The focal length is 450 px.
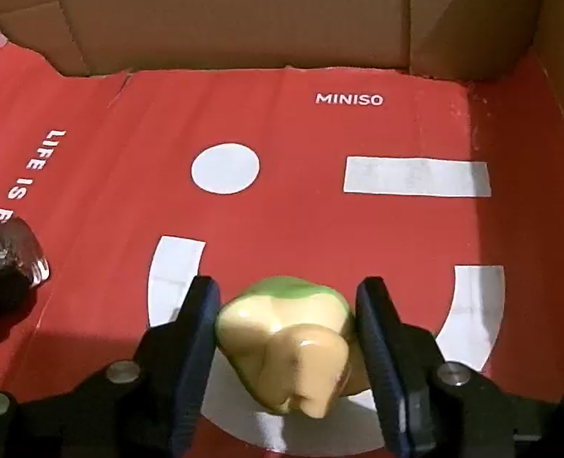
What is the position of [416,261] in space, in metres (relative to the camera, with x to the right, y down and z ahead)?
(0.052, 0.013, 0.168)

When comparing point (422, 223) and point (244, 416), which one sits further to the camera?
point (422, 223)

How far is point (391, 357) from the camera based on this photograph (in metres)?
0.09

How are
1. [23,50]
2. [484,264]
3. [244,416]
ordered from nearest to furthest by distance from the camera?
[244,416], [484,264], [23,50]

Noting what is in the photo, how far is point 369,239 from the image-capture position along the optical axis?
0.580 ft

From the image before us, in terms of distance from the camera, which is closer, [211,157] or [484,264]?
[484,264]

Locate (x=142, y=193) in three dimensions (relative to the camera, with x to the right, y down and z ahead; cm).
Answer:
(-6.6, -1.6, 20.4)

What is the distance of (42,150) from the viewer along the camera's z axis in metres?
0.24

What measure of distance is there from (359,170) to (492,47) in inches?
3.94

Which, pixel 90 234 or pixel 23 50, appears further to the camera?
pixel 23 50

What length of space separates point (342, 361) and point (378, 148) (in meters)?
0.13

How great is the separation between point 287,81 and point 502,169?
0.12 m

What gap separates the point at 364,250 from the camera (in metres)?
0.17

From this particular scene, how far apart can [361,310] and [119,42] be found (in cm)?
23.2

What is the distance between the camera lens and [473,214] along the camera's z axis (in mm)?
175

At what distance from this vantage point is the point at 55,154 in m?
0.23

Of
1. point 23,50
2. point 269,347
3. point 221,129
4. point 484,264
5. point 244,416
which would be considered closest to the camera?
point 269,347

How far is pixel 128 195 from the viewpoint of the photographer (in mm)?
204

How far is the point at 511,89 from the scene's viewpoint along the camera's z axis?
0.666 ft

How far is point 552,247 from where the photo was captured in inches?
5.73

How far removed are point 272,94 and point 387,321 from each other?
17.0cm

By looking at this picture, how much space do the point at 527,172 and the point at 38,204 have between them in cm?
23.8

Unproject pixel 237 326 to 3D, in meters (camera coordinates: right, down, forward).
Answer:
(-0.011, 0.023, 0.105)
